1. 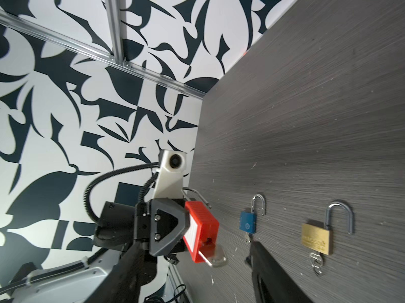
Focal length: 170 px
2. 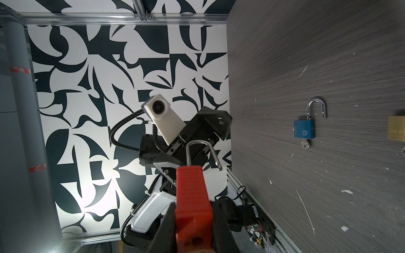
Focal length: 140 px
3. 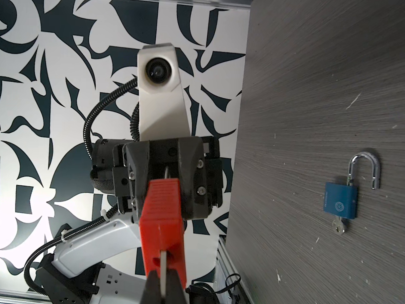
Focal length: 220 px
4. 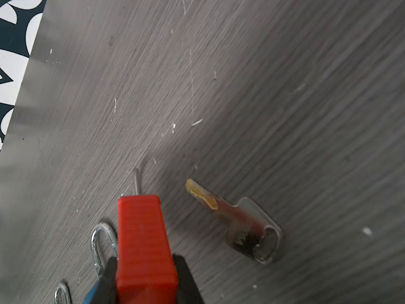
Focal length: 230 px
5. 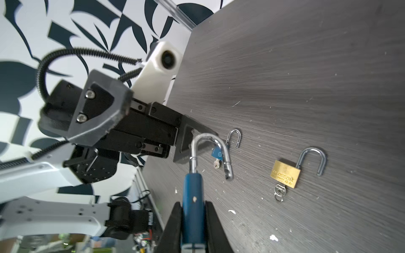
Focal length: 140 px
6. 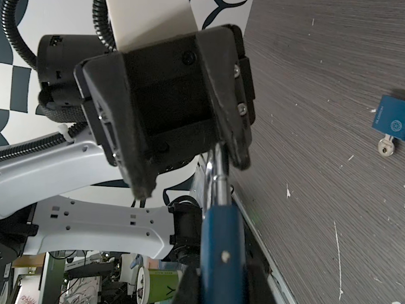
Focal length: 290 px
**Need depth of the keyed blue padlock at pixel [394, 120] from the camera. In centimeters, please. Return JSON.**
{"answer_cm": 26.9}

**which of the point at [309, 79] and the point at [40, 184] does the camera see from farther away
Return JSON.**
{"answer": "point at [309, 79]"}

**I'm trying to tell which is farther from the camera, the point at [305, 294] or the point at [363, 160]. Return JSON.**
{"answer": "point at [305, 294]"}

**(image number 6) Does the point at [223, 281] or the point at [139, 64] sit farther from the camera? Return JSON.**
{"answer": "point at [139, 64]"}

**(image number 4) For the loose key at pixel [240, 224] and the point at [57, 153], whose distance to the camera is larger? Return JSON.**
{"answer": "point at [57, 153]"}

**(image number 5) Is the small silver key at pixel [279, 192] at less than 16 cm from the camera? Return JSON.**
{"answer": false}

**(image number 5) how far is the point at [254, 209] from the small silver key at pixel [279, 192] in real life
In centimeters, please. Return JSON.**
{"answer_cm": 5.2}

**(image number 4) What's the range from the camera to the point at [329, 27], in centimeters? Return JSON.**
{"answer_cm": 10.3}

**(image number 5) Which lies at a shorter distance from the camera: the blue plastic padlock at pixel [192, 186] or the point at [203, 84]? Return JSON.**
{"answer": "blue plastic padlock at pixel [192, 186]"}

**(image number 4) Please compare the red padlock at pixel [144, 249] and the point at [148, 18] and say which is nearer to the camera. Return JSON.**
{"answer": "red padlock at pixel [144, 249]"}

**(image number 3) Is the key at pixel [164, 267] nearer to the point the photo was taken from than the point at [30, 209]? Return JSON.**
{"answer": true}

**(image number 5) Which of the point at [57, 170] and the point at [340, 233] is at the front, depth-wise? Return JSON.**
{"answer": "point at [340, 233]"}

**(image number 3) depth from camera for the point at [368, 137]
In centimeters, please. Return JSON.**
{"answer_cm": 28.1}

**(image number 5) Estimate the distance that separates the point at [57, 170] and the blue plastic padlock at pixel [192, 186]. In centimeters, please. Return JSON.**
{"answer_cm": 26.8}

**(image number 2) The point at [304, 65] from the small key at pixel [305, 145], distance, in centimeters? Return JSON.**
{"answer_cm": 15.1}

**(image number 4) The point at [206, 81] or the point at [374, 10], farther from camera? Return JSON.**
{"answer": "point at [206, 81]"}

